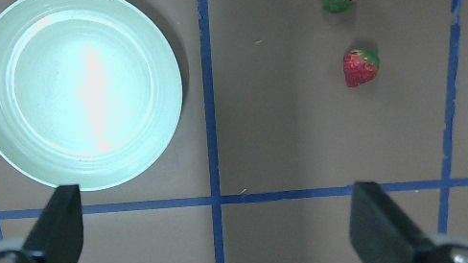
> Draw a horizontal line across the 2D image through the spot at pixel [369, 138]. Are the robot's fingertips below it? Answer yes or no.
yes
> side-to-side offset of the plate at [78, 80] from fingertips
4.7 inches left
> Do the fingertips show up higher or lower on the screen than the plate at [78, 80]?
lower
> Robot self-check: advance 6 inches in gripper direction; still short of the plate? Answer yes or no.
yes
